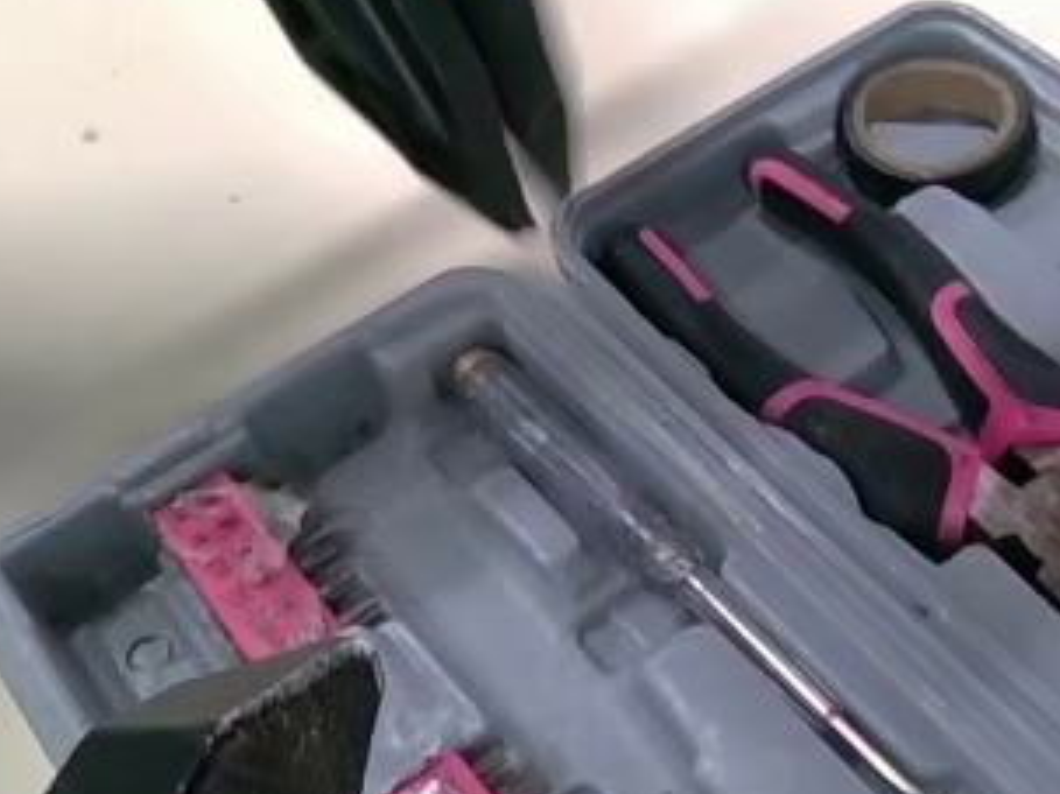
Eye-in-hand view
check: width of the tape roll < 10 cm?
=> Yes
How much distance separates the camera from the screwdriver, in centimetres?
=> 27.0 cm
What depth would a depth sensor at the camera report for the tape roll, in centimetres?
=> 31.3 cm
how far is it the screwdriver located at (x=491, y=383) to the tape roll located at (x=904, y=92)
Report lengths in centimetres.
=> 12.1 cm
